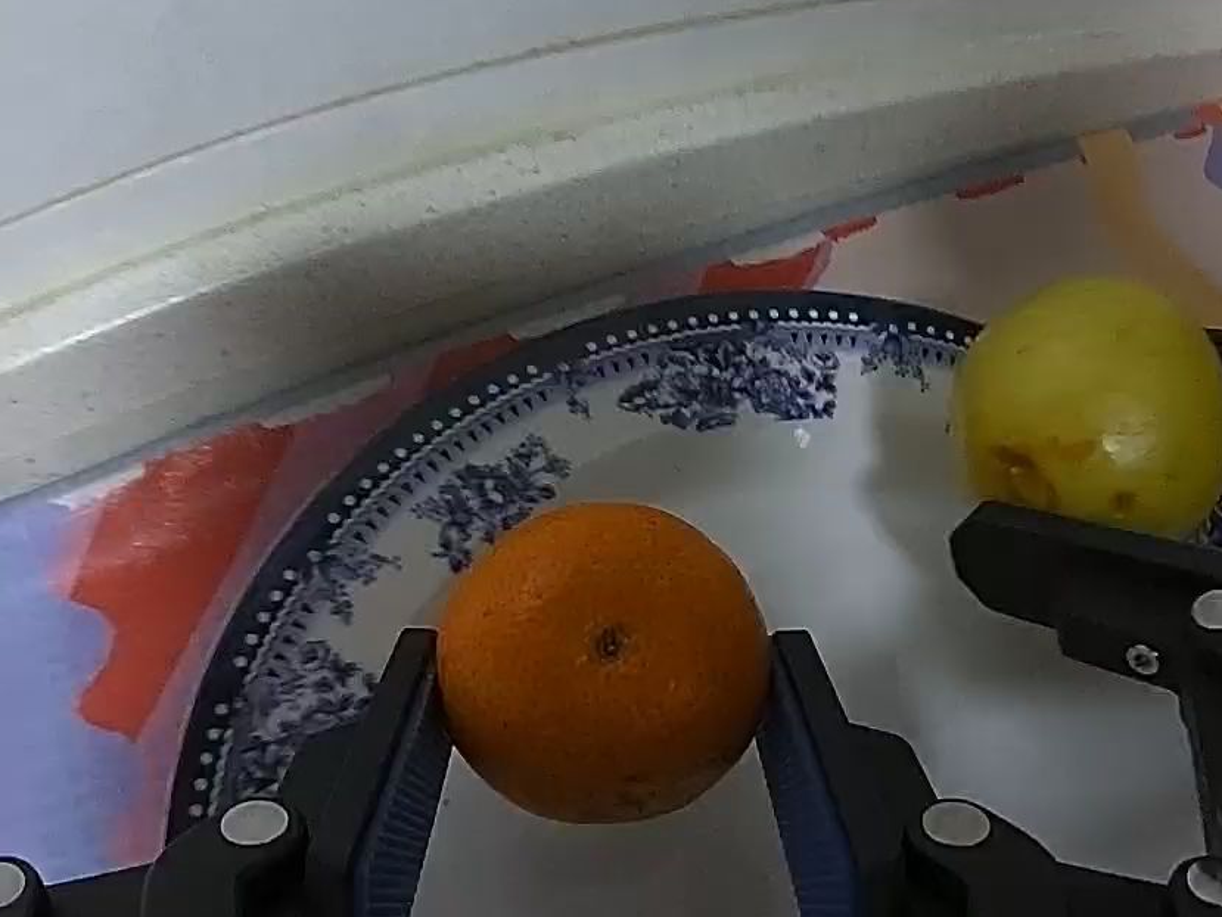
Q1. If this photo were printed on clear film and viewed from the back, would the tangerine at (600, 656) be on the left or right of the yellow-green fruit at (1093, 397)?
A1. right

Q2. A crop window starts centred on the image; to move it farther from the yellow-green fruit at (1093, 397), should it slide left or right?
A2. left

